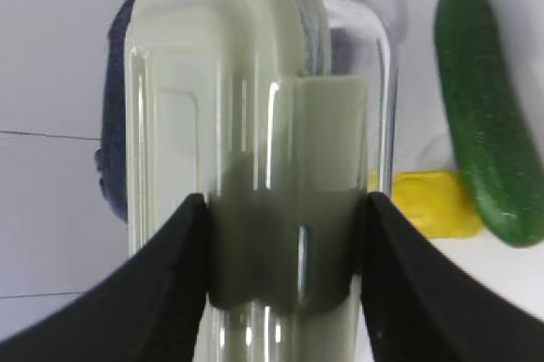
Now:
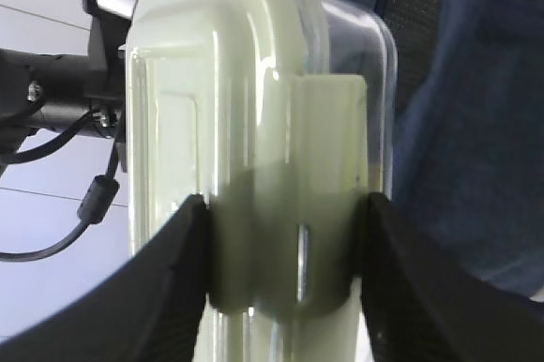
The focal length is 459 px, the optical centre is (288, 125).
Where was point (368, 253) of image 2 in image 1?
on the gripper
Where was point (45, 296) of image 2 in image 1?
out of view
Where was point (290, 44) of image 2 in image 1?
moved
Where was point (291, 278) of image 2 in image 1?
moved
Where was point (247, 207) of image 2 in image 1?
moved
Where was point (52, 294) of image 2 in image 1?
out of view
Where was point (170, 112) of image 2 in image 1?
moved
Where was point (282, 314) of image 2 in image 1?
moved
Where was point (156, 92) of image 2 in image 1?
moved
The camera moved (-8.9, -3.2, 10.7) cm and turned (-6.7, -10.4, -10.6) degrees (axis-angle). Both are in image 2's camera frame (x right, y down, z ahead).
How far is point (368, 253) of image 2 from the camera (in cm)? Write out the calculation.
In image 1: it moves with the camera, so can't triangulate
Depth ≈ 10.2 cm
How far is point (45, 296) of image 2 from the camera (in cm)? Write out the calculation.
In image 1: out of view, so can't triangulate
Depth ≈ 116.1 cm
